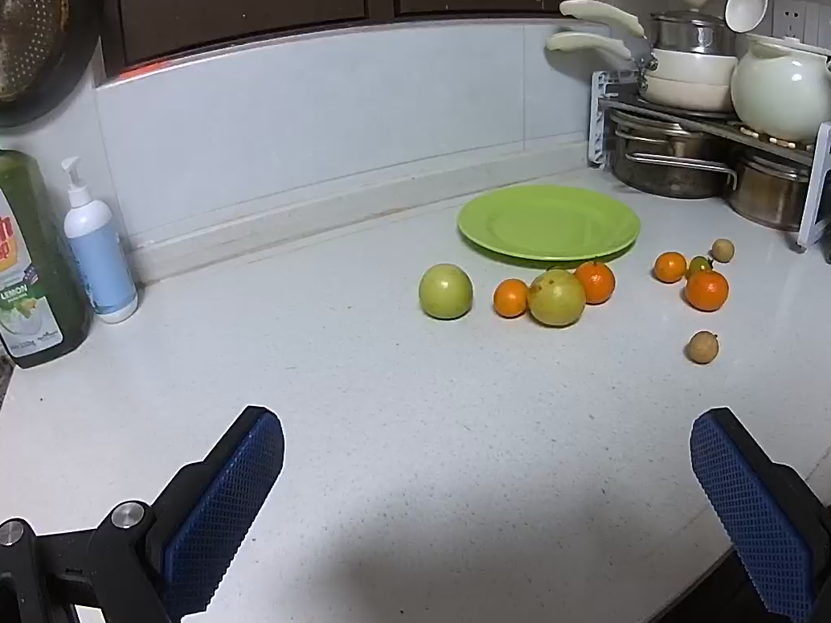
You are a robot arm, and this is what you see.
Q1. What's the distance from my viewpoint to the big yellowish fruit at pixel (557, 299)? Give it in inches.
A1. 16.4

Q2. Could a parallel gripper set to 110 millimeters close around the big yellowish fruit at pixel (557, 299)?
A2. yep

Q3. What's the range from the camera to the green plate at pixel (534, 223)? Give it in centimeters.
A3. 62.5

